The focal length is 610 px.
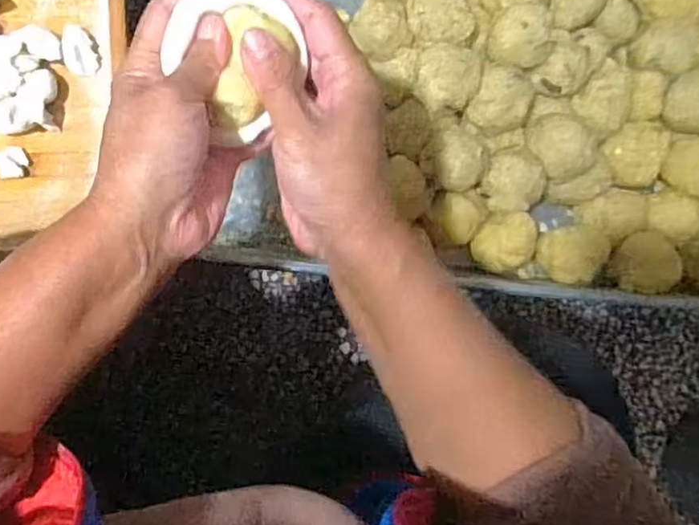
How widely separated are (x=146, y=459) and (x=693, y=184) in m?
0.601

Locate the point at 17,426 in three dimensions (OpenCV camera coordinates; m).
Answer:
(-0.145, 0.071, 0.247)

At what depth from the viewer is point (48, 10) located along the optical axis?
1.454 ft

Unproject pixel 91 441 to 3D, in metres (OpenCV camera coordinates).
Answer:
(-0.296, 0.203, 0.663)

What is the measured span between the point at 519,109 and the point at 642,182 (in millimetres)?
136

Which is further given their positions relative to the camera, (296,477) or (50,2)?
(296,477)

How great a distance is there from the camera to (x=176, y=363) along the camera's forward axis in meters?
0.709

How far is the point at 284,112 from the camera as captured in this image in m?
0.288

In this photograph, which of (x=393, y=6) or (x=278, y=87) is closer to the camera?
(x=278, y=87)

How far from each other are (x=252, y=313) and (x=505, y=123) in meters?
0.377

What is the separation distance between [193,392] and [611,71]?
53.6 cm

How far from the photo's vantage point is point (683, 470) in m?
0.881

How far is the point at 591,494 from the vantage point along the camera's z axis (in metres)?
0.301

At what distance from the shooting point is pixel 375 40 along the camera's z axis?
0.478 meters

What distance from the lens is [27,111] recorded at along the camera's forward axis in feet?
1.357

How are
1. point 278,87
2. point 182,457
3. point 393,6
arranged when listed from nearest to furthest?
point 278,87, point 393,6, point 182,457

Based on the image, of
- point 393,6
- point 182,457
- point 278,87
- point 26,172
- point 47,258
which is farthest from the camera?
point 182,457

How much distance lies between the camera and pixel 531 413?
31.9 cm

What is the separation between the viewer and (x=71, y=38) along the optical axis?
0.436 metres

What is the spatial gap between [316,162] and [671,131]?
36.9cm

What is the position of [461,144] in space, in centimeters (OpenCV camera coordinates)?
(7.8, -8.9, 46.9)

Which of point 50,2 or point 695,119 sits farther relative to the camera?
point 695,119

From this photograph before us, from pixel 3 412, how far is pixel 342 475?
0.521 meters
